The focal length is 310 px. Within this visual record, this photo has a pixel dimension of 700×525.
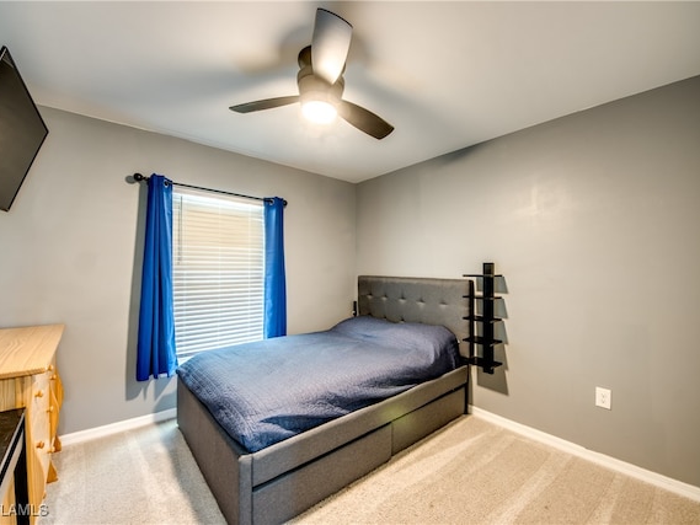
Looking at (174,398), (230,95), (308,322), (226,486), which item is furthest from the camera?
(308,322)

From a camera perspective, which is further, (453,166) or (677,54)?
(453,166)

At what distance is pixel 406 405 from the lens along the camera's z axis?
2.16 meters

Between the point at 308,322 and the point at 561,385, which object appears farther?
the point at 308,322

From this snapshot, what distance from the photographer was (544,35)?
1.47 meters

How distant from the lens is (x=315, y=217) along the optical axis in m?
3.63

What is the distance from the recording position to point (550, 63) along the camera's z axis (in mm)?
1669

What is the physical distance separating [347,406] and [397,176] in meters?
2.54

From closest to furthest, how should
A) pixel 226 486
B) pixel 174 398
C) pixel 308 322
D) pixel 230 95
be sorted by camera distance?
pixel 226 486 → pixel 230 95 → pixel 174 398 → pixel 308 322

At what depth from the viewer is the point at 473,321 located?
268 cm

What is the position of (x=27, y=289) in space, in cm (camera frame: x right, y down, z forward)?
(-219, 18, 215)

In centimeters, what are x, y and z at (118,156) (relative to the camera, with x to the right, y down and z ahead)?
(-181, -83, 246)

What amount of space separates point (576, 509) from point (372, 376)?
1.28 meters

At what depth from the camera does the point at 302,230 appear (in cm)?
352

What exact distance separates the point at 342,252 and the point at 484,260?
5.71ft

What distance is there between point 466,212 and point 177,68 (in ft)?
7.89

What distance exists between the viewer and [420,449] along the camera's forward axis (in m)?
2.19

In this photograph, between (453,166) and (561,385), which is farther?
(453,166)

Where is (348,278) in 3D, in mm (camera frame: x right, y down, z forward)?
(-7, 205, 3931)

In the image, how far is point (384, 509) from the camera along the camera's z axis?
1.64 meters

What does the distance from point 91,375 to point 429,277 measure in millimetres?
2944

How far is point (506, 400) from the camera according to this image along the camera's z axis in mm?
2518

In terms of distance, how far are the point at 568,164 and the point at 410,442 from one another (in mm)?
2324
